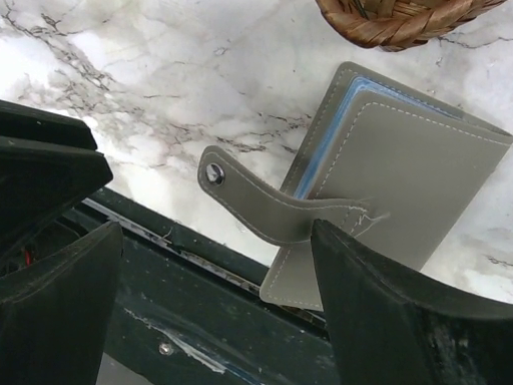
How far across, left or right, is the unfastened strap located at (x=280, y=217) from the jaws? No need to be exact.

1in right or so.

